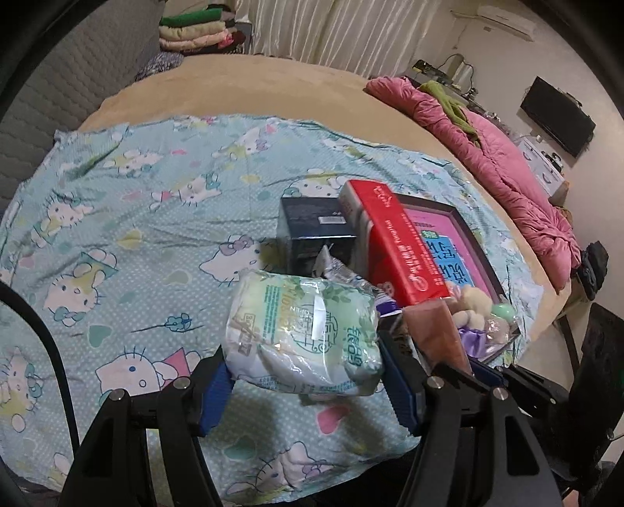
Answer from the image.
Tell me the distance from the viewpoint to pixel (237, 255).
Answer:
I'd estimate 28.1 cm.
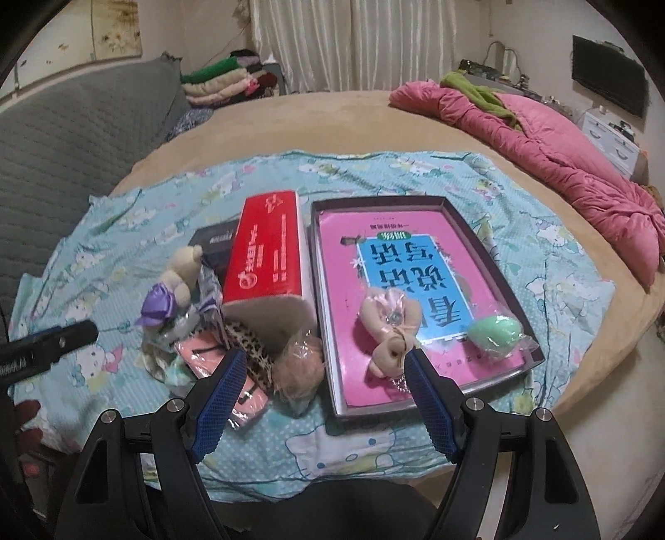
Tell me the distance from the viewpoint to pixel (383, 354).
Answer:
I'd estimate 21.3 cm.
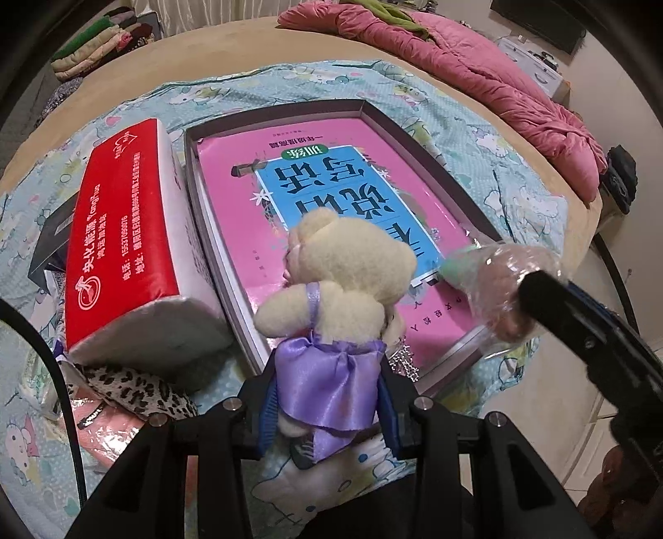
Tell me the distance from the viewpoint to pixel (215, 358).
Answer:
I'd estimate 15.3 cm.
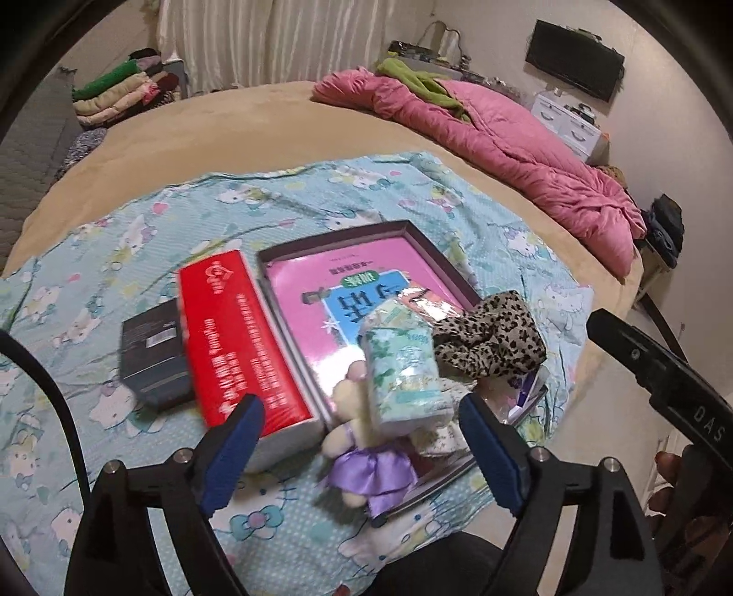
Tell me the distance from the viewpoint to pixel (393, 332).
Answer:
I'd estimate 20.5 cm.
